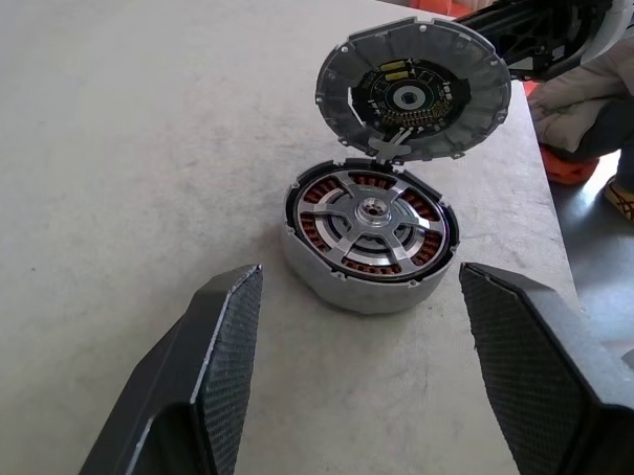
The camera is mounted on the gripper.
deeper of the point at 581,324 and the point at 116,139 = The point at 116,139.
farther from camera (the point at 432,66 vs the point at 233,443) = The point at 432,66.
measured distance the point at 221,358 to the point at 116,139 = 0.210 m.
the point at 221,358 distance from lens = 0.069 m.
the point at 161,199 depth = 0.209 m.
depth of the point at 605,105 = 1.180 m.
